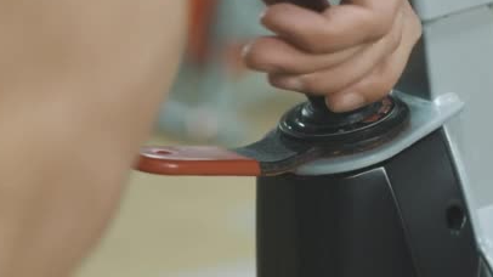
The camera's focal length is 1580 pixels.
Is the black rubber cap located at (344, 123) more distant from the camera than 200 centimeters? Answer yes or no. no
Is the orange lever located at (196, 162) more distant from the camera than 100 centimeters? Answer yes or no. no
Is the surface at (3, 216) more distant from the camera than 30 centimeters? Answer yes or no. yes
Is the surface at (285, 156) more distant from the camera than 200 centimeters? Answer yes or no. no
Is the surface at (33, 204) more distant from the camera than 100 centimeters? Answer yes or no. no
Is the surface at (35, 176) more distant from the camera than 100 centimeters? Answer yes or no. no
